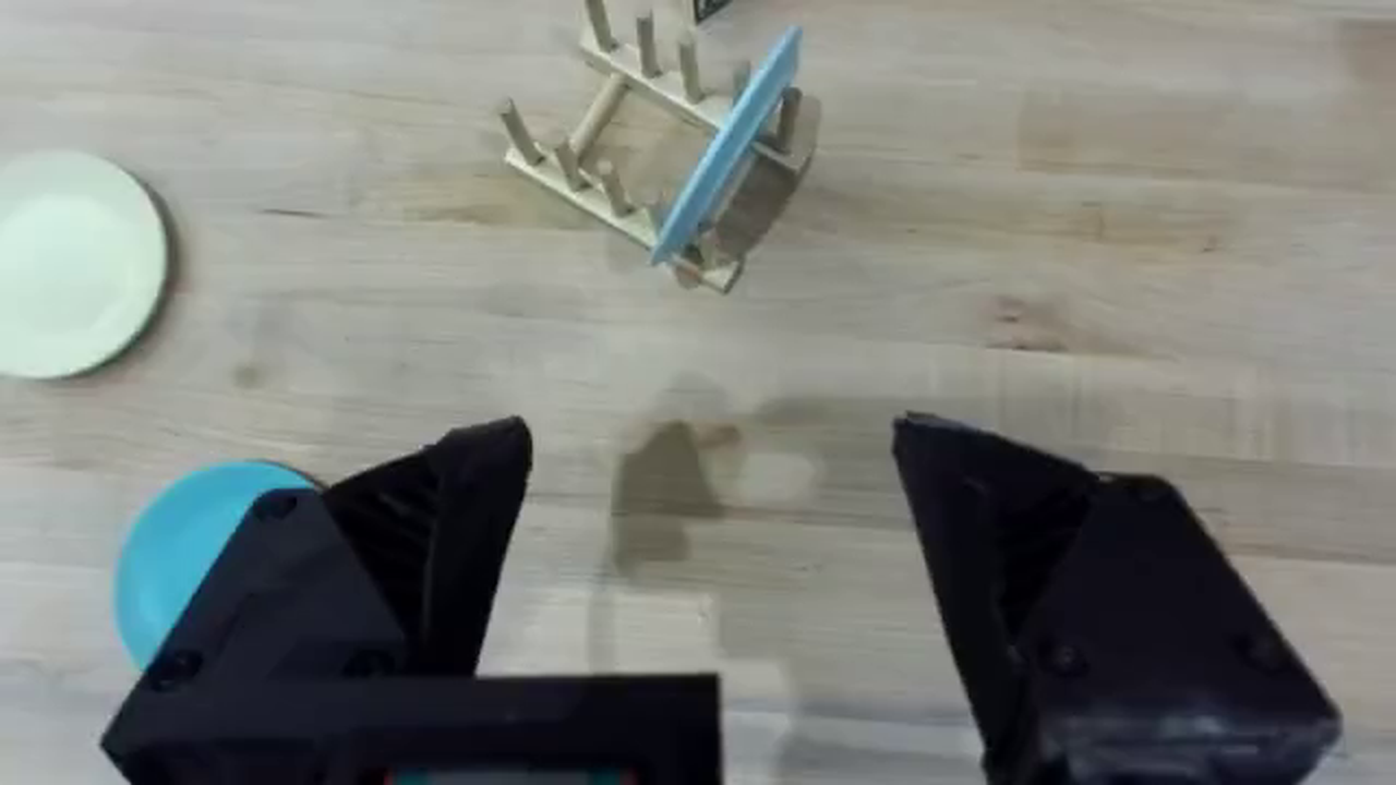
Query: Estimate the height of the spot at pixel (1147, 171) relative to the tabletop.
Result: It's 0.0 centimetres up.
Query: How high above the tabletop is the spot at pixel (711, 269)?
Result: Its height is 1.5 centimetres.
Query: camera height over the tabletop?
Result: The camera is at 38.8 centimetres.
